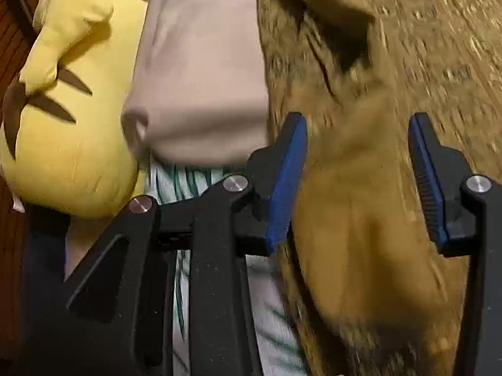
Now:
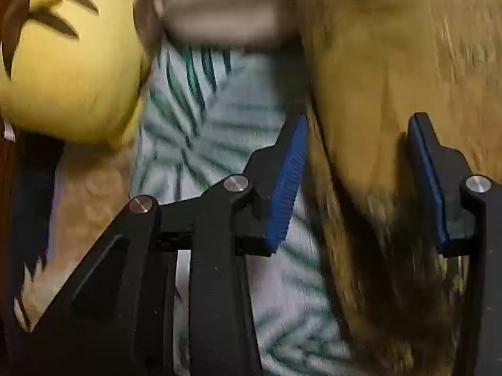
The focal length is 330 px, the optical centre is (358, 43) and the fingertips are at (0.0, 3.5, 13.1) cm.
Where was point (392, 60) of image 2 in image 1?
[356, 199]
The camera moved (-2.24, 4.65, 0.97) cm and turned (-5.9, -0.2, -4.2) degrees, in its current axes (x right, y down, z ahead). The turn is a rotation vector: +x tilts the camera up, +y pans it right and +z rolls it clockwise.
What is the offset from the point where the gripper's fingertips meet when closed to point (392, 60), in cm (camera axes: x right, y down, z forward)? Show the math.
Same point in image 1: (356, 199)
Lens distortion: too large to triangulate
Estimated depth: about 13.7 cm
Right of the camera = (x - centre x) * depth / focal length = (392 - 358) * 13.7 / 330 = 1.4 cm
Down from the camera = (y - centre y) * depth / focal length = (60 - 43) * 13.7 / 330 = 0.7 cm
From the fingertips = (right, down, depth) - fingertips = (1.4, 0.7, 13.7) - (0.0, 3.5, 13.1) = (1.4, -2.8, 0.6) cm
Between the fingers? no
